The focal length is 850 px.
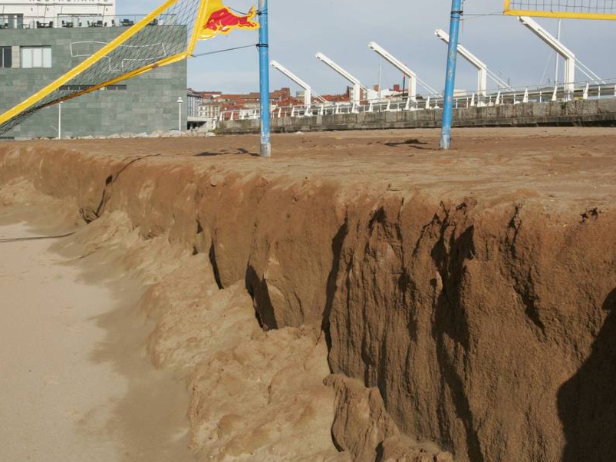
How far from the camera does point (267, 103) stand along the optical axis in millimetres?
11479

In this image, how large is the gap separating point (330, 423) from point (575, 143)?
6.82 metres

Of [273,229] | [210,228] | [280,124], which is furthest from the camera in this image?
[280,124]

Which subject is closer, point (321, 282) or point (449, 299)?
point (449, 299)

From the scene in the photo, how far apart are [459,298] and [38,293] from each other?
6642 mm

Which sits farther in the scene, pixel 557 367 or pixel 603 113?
pixel 603 113

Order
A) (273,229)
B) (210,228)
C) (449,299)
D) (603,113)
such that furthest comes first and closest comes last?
(603,113)
(210,228)
(273,229)
(449,299)

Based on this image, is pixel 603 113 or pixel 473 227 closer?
pixel 473 227

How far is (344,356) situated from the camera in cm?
562

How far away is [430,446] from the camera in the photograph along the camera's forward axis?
452cm

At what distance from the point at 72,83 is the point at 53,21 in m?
12.8

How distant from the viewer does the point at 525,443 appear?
152 inches

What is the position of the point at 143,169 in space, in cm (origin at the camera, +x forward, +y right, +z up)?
(1199, -233, 88)

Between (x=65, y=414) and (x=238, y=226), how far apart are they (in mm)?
2370

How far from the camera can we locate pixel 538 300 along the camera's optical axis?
3869 millimetres

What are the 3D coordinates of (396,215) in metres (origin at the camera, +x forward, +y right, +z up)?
(5.18, 0.53, 0.10)

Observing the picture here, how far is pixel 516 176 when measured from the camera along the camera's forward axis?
6.30 meters

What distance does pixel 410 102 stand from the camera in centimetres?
3505

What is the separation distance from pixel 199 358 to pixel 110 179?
693 cm

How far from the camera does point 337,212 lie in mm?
6045

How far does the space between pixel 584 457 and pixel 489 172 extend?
371cm

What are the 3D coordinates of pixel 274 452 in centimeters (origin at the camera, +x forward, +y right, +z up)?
(536, -21, -139)

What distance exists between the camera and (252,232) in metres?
7.55
